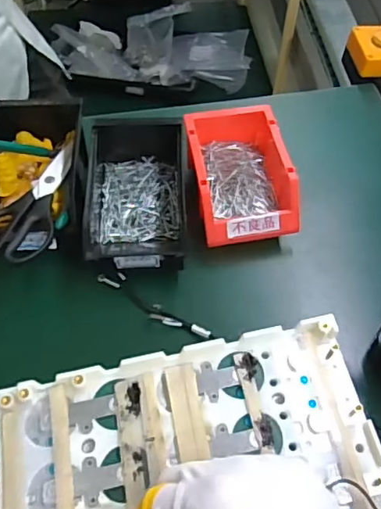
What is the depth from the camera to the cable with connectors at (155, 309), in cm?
54.7
